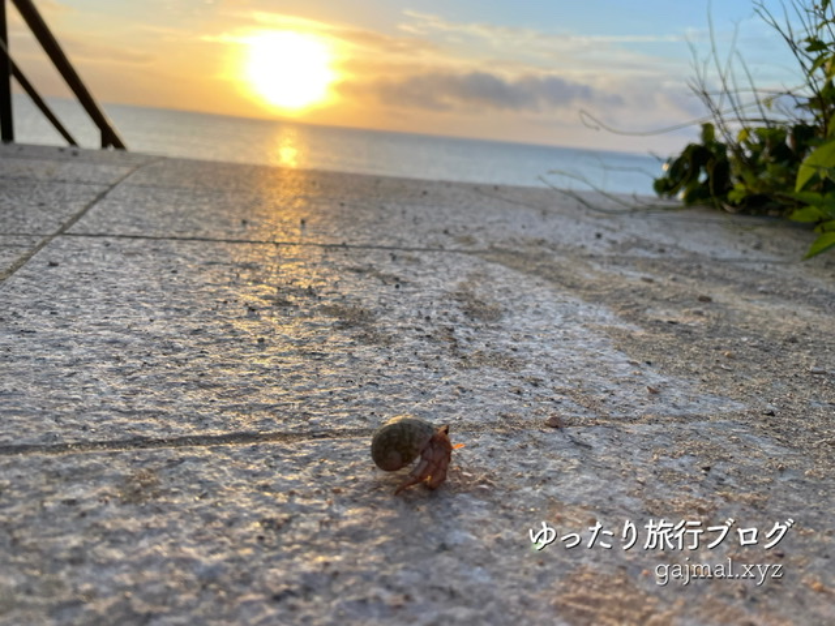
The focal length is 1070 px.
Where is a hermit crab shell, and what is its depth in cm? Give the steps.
Location: (401, 441)
Opposite edges: (375, 461), (428, 423)
Apparent span = √((428 − 375)² + (461 − 423)²) = 65 px
True span ≈ 1.7 cm
Distance from the camera = focal length × true span ÷ apparent span = 1070 × 1.7 ÷ 65 = 28.0 cm
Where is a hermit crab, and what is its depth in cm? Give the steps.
Location: (410, 446)
Opposite edges: (375, 434), (448, 463)
Apparent span = √((448 − 375)² + (463 − 434)²) = 79 px
True span ≈ 2.0 cm
Distance from the camera = focal length × true span ÷ apparent span = 1070 × 2.0 ÷ 79 = 27.1 cm
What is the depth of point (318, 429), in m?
0.300
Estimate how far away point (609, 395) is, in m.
0.341
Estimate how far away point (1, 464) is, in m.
0.266
